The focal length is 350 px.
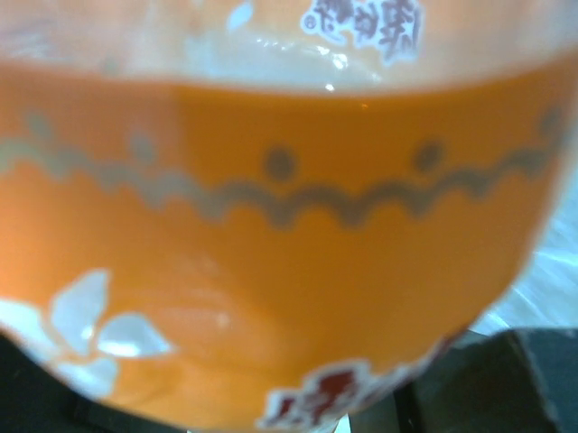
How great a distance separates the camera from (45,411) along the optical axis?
3.1 cm

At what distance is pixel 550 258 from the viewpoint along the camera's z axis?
187 millimetres

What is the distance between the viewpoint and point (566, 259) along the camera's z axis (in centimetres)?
18.5

